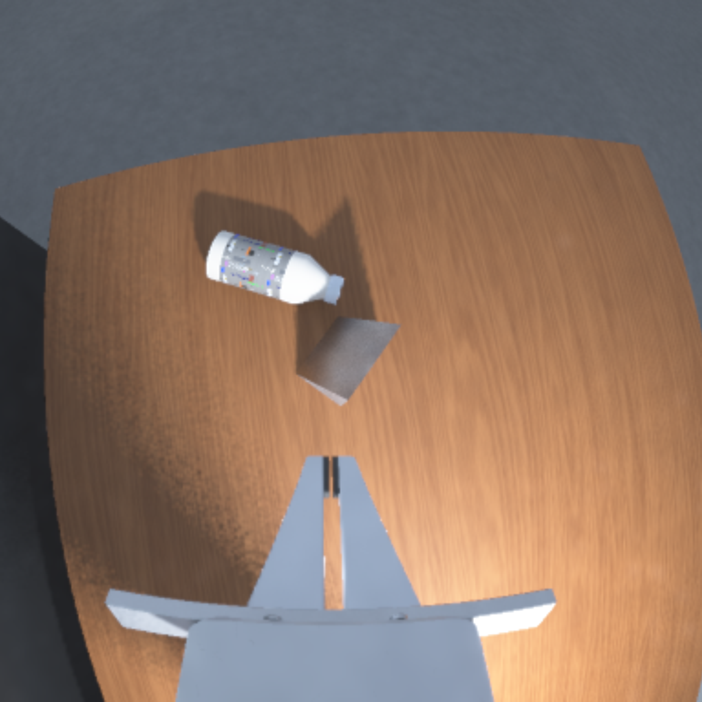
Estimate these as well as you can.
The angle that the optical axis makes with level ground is 79 degrees.
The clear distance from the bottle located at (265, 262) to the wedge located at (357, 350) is 0.7 inches.
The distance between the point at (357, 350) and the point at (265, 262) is 5.2 inches.
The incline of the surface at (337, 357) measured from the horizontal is 62 degrees.
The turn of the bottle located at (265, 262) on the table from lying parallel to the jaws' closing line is 17 degrees.
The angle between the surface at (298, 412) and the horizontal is 0 degrees.
